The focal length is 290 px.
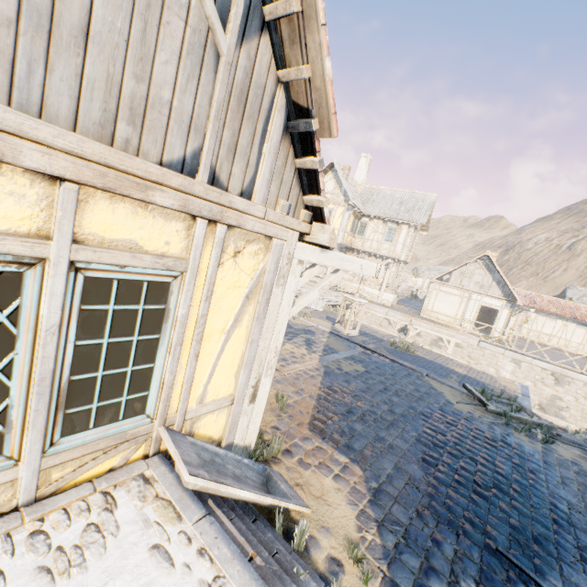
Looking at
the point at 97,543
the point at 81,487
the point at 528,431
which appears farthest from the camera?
the point at 528,431

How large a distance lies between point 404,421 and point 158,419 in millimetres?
5109

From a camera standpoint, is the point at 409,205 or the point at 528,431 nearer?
the point at 528,431

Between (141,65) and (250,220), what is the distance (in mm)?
1254

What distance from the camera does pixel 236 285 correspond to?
2822 mm

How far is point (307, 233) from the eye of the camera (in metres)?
3.38

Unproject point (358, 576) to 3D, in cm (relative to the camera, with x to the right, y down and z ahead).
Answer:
(62, 269, 279)

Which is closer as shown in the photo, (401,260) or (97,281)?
(97,281)

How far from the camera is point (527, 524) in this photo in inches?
160

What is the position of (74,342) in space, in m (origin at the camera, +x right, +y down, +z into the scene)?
(-1.42, 0.32, 1.91)

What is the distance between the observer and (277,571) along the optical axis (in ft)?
7.16

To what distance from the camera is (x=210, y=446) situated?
2.94 meters

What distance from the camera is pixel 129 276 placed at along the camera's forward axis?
2.04 metres

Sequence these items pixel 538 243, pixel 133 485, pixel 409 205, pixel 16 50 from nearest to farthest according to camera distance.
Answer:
pixel 16 50 < pixel 133 485 < pixel 409 205 < pixel 538 243

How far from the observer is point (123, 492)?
2207 millimetres

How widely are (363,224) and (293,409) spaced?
74.7ft

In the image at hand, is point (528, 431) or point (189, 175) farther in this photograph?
point (528, 431)

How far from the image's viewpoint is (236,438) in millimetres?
3570

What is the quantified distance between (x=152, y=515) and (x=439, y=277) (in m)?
24.8

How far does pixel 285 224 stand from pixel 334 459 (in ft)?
11.4

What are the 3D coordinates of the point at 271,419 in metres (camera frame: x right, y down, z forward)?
(-0.37, 2.09, 4.86)

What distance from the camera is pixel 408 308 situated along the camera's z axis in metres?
27.2

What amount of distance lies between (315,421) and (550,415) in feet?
65.9
